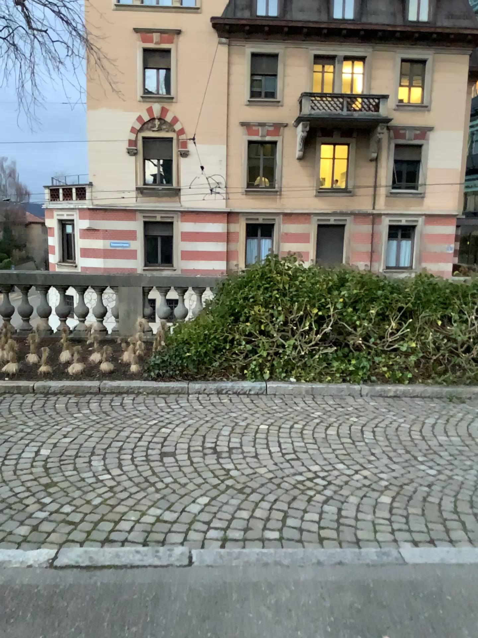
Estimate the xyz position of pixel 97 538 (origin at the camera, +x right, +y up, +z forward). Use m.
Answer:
(-0.77, -1.24, 2.88)

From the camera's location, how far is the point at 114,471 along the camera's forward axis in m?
3.75

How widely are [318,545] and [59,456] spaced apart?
2107 mm

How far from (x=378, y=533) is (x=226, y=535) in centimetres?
88

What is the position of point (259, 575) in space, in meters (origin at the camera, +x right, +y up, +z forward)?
(0.10, -1.24, 2.48)

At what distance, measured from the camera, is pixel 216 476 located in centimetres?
373

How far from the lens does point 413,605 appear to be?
7.56 feet

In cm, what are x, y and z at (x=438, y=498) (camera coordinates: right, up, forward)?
(132, -123, 348)

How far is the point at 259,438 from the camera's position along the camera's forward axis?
4.43 metres

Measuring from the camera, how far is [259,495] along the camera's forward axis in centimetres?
345

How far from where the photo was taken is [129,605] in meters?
2.22

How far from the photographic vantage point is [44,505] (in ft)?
10.6

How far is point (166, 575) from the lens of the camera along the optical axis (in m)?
2.45

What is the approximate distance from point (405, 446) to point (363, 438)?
1.13 ft

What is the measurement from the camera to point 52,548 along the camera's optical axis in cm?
271
